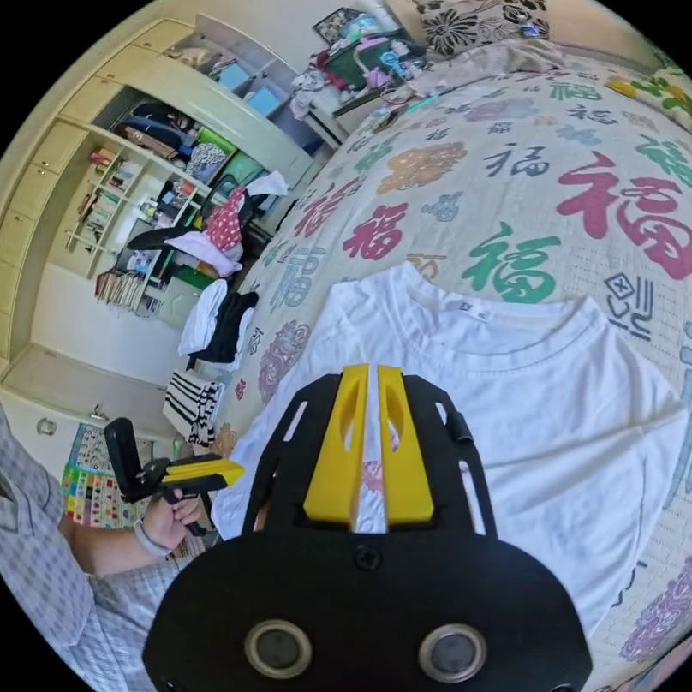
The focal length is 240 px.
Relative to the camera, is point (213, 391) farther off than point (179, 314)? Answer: no
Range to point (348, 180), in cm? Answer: around 53.2 cm
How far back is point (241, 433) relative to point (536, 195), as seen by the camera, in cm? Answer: around 22.7 cm
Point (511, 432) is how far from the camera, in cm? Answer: around 14.7 cm
